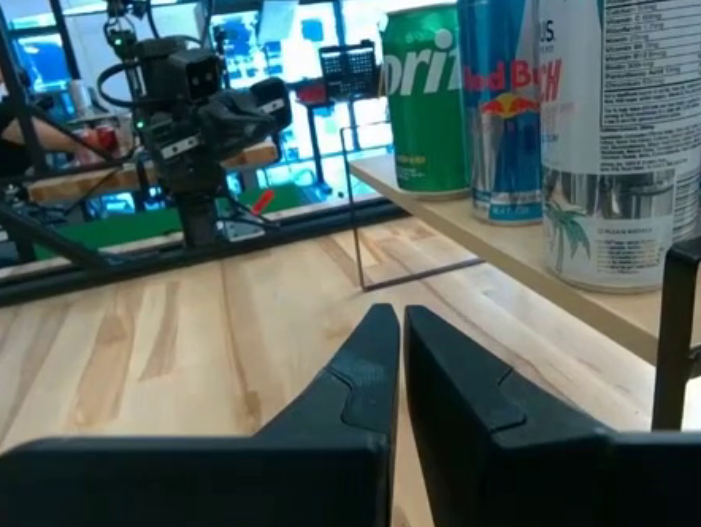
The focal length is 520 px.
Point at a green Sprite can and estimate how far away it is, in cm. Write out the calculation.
Pixel: (421, 80)
Edge pixels: (417, 8), (431, 199)
Apparent size = √((431 − 417)² + (199 − 8)²) = 192 px
Actual size ≈ 11.9 cm
Depth = focal length × actual size ÷ apparent size = 520 × 11.9 ÷ 192 = 32.2 cm
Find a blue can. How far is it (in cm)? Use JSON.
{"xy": [487, 83], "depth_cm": 26.3}
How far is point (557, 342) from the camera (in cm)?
43.3
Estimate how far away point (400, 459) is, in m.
0.335
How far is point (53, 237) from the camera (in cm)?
66.6
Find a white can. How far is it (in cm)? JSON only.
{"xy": [625, 10], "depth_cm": 16.4}
